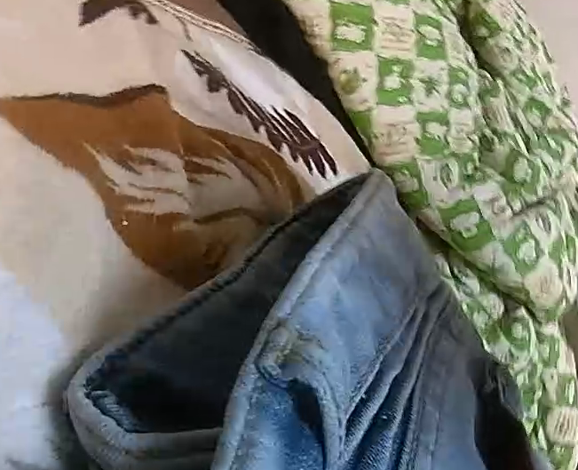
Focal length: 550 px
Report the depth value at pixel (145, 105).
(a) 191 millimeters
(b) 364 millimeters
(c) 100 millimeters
a
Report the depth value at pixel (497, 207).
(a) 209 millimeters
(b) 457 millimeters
b
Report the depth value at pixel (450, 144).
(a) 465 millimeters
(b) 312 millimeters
a
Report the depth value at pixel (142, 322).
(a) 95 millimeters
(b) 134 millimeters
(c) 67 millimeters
b
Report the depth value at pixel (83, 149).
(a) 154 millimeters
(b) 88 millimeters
a
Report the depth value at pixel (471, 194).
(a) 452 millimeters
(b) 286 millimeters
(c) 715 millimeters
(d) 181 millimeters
a
